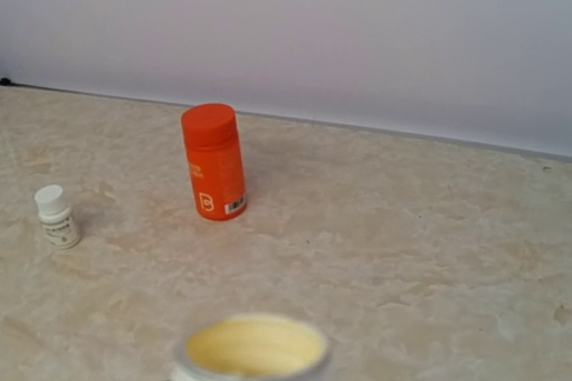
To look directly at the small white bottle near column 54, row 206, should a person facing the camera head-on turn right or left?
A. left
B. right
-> B. right
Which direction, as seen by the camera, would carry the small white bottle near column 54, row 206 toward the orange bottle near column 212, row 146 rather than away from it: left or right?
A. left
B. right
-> B. right
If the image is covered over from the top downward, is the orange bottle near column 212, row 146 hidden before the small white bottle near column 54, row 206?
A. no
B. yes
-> B. yes
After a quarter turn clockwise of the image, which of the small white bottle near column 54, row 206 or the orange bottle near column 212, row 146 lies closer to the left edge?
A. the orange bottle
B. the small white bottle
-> B. the small white bottle
